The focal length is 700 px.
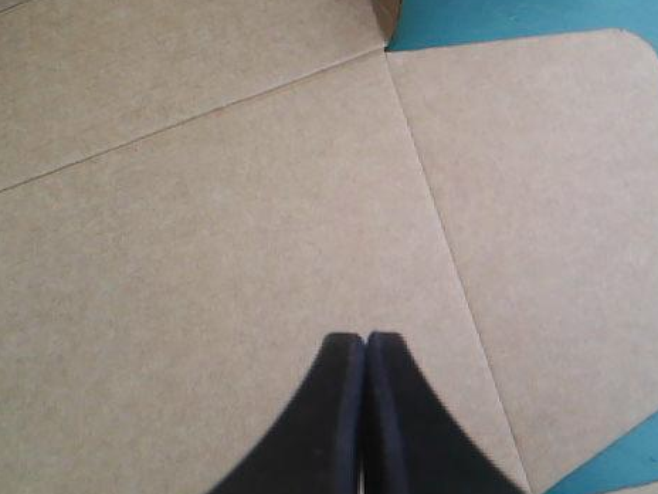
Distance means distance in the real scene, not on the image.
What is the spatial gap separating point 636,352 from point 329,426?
7.24 inches

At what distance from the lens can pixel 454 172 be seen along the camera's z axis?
10.67 inches

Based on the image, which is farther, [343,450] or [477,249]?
[477,249]

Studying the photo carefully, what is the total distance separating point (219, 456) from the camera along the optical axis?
0.883 ft

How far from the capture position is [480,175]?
0.27 m

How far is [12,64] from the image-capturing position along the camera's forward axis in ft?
1.12

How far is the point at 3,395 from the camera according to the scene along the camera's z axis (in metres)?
0.30

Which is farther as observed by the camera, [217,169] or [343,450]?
[217,169]

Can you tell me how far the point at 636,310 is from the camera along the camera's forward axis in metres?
0.24

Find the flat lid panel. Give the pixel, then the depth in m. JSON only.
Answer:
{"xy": [160, 260], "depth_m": 0.295}

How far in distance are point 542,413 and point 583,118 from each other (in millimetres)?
110

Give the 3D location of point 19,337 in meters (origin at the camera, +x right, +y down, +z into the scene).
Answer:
(-0.129, 0.037, 0.304)

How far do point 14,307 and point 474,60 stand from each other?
219 millimetres

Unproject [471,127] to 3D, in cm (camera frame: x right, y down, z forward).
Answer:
(5.7, -4.8, 27.4)

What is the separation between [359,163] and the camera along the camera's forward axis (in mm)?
281

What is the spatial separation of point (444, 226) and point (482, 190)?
2.0 centimetres

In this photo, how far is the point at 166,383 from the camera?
0.28 metres
